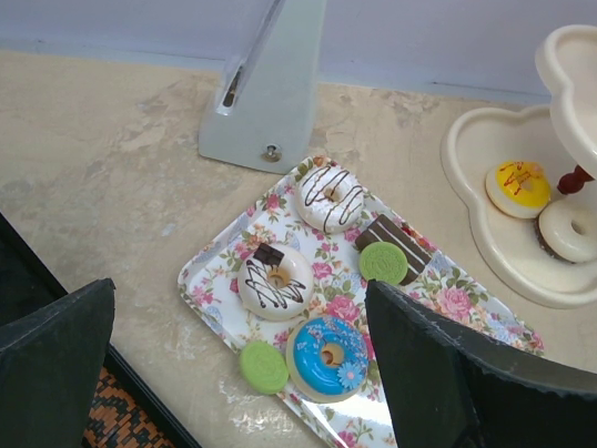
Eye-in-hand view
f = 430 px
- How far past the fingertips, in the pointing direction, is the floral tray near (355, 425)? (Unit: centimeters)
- 2.9 centimeters
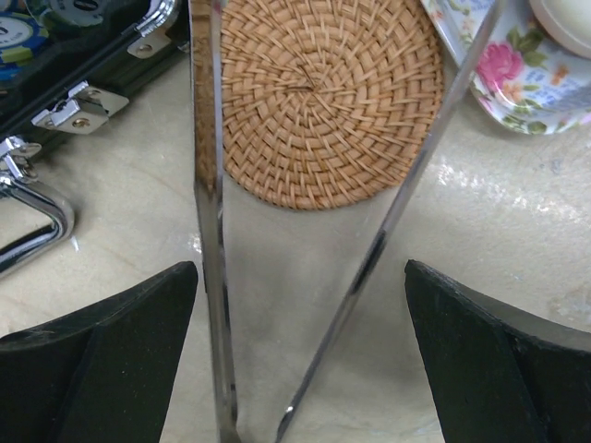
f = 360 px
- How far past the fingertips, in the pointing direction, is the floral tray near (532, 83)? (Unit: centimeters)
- 4.4 centimeters
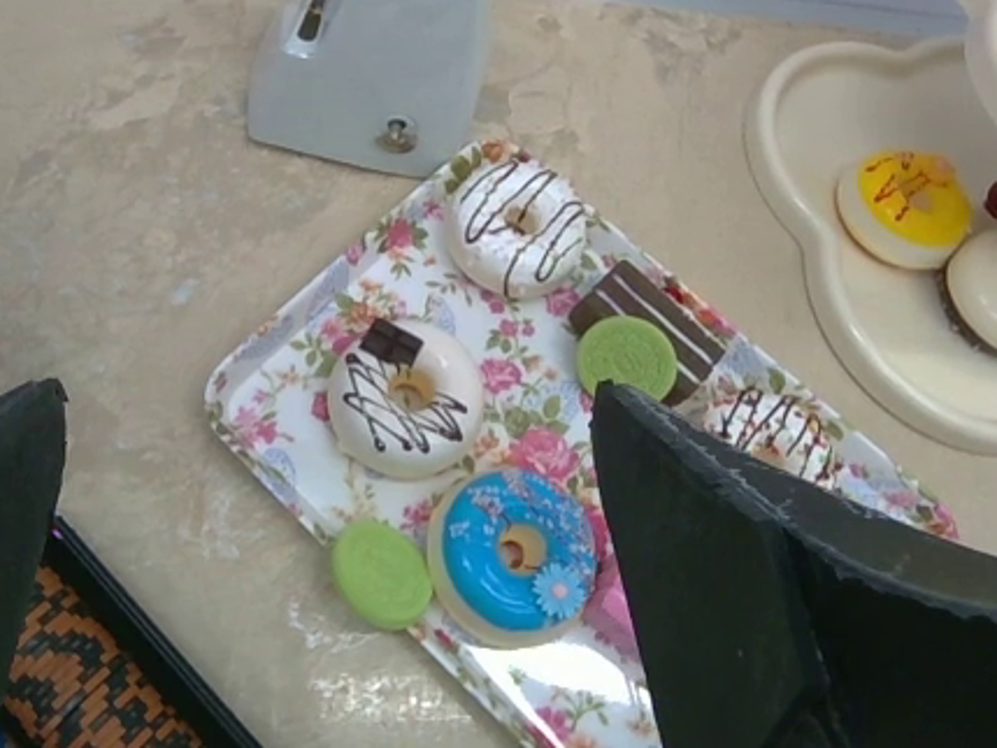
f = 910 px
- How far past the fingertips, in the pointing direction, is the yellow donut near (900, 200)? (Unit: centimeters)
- 25.2 centimeters
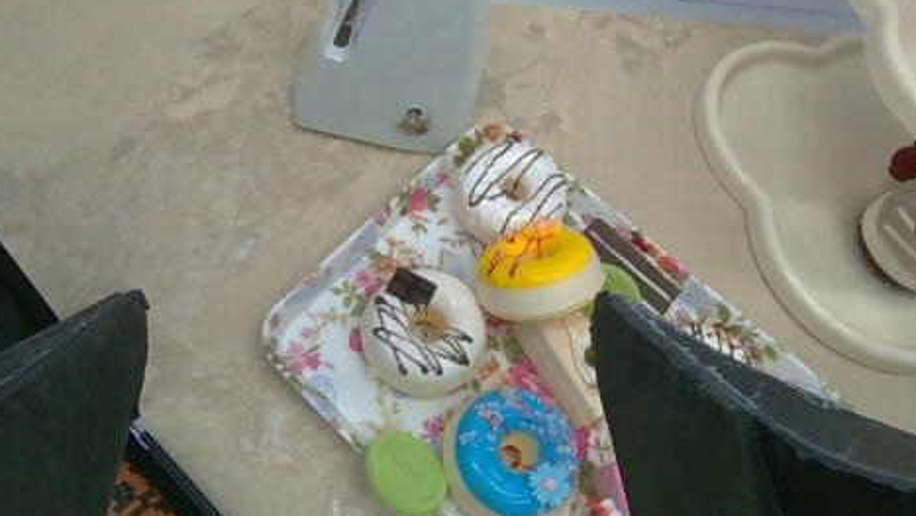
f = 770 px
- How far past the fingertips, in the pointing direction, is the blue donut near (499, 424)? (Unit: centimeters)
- 8.2 centimeters
